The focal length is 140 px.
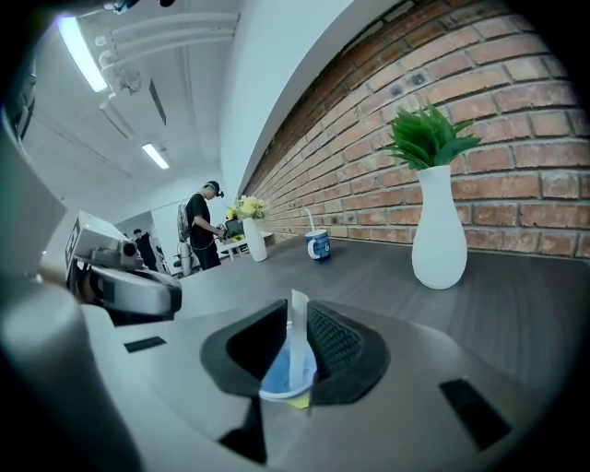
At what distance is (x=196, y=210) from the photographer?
1.341m

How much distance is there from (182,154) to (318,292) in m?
4.523

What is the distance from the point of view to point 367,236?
1.624 feet

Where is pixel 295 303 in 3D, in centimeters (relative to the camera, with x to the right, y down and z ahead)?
(0.0, 5.5, 10.2)

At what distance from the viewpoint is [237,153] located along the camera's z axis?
135.5 cm

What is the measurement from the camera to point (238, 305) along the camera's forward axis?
0.320m

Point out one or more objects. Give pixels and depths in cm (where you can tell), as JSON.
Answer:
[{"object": "cup", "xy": [277, 383]}, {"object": "white straw", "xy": [299, 346], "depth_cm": 9.9}]

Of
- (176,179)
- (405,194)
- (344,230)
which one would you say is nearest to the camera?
(405,194)

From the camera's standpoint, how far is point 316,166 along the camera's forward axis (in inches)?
24.30

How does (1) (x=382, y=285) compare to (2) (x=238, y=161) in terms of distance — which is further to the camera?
(2) (x=238, y=161)

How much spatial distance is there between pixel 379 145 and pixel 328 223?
0.406m

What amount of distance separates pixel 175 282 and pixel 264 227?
1707mm

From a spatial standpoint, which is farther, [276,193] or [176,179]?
[176,179]

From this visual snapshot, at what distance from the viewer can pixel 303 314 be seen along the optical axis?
9.9cm

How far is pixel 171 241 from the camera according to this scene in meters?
3.352

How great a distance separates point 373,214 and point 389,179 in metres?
0.131

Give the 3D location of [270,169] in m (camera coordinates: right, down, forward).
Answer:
(-0.201, -0.529, 1.075)

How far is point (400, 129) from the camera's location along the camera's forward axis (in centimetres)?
14.7
